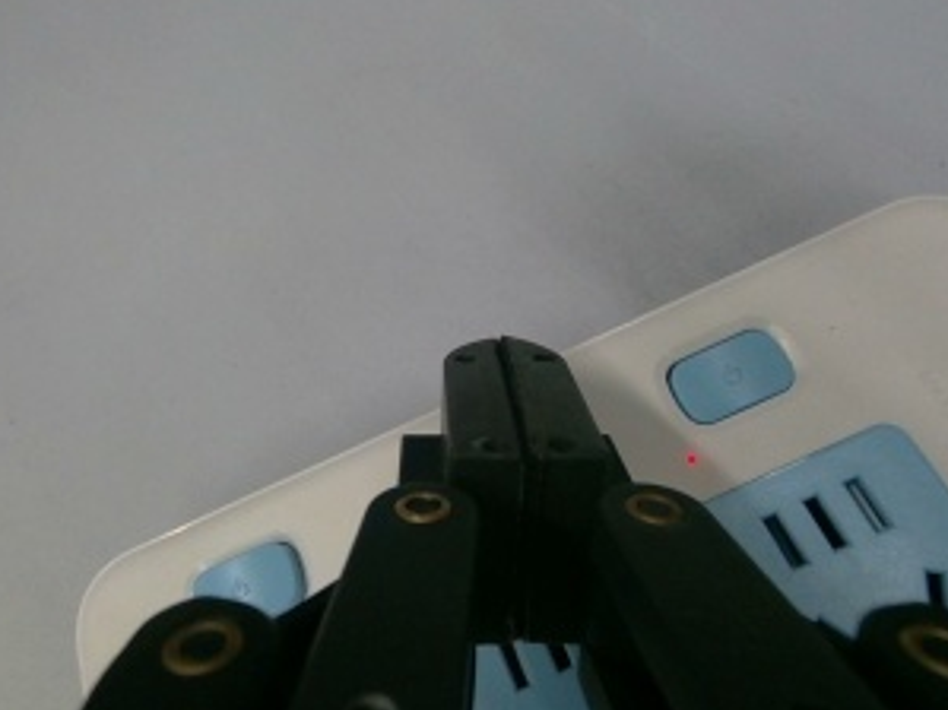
Q1. Which direction, right or left, must x grow across the image so that the white casing gets a smaller x than the blue switch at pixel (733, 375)? Return JSON.
A1. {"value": "left"}

Q2. After the blue switch and the white casing trade places, the white casing ends up on which side of where it started in the image, right or left? Return JSON.
A2. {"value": "left"}

Q3. Suppose the power strip gets nudged to the left in the picture; would it end up more centred? Return JSON.
A3. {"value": "yes"}

